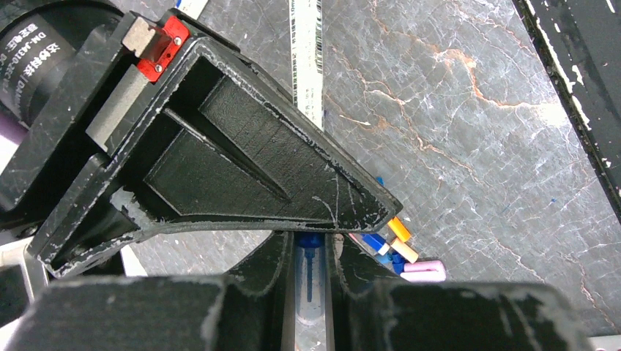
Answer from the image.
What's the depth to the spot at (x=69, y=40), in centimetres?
It's 10.7 cm away.
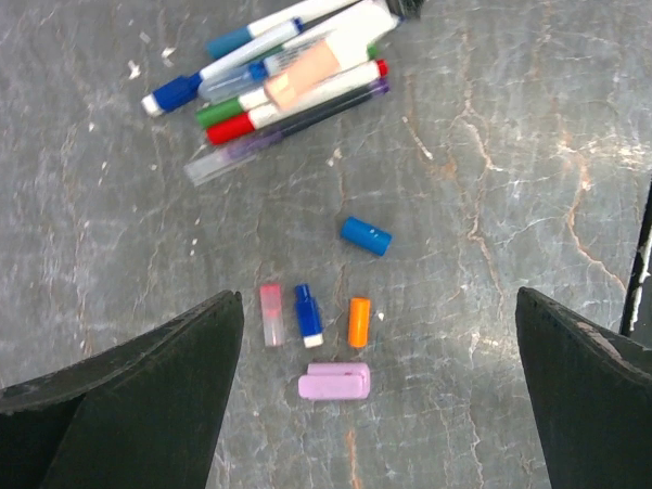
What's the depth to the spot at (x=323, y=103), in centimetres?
It's 30.2 cm away.
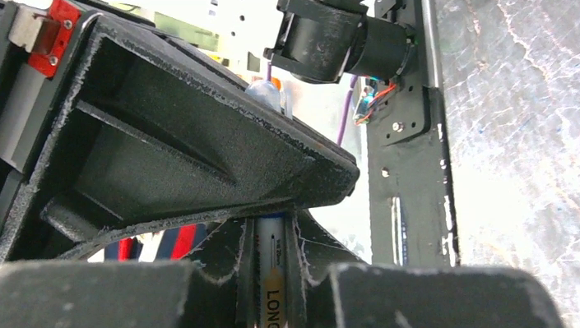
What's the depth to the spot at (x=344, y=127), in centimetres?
It's 49.7 cm away.
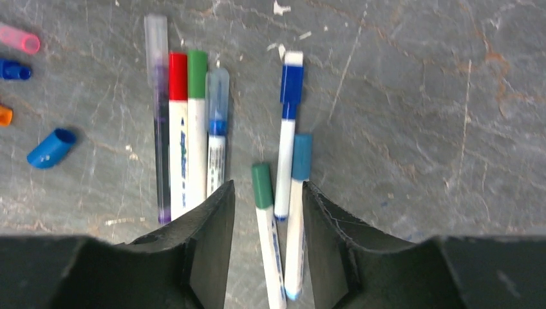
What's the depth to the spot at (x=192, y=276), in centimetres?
It's 6.3 cm away.
